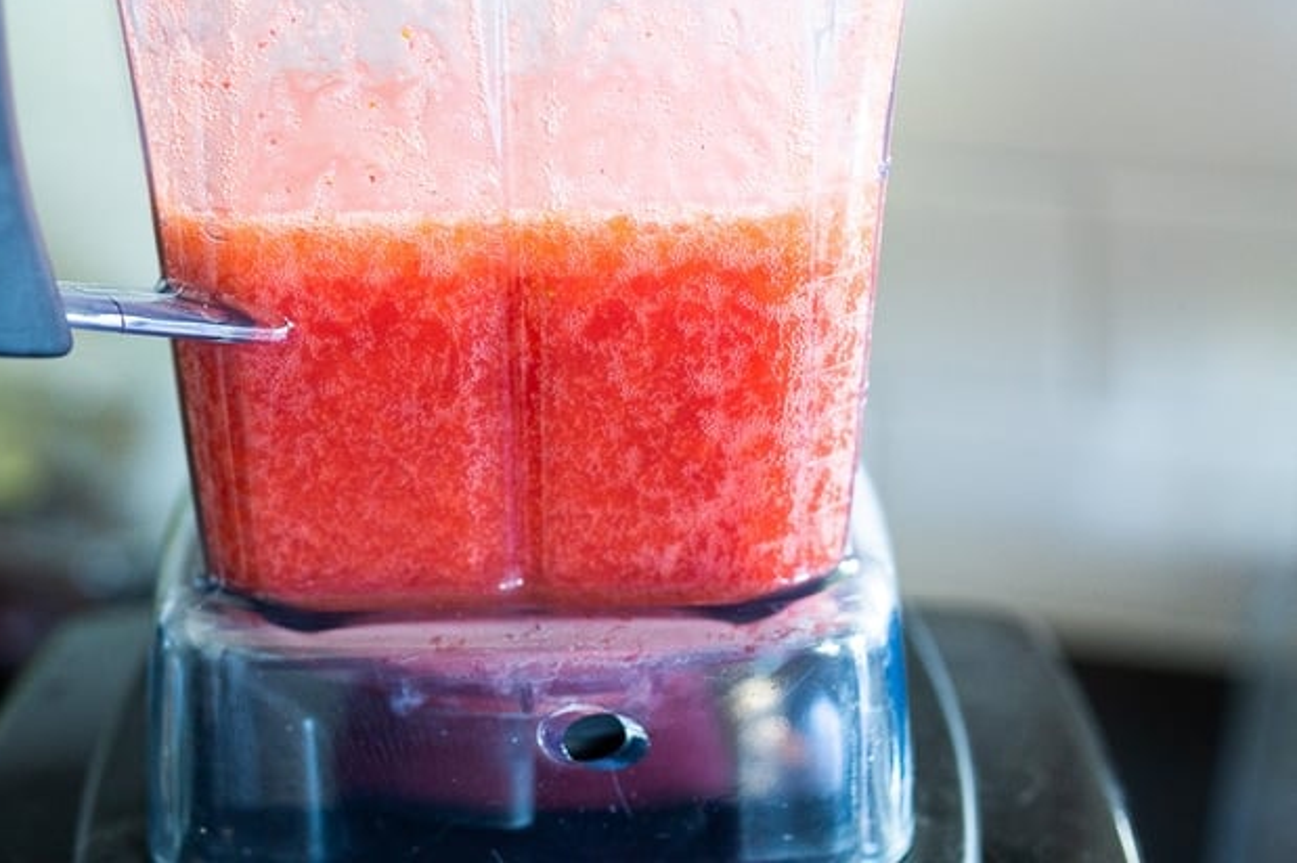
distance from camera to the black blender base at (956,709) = 485 millimetres
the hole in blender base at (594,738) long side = 16 millimetres
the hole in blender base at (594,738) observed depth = 422 millimetres
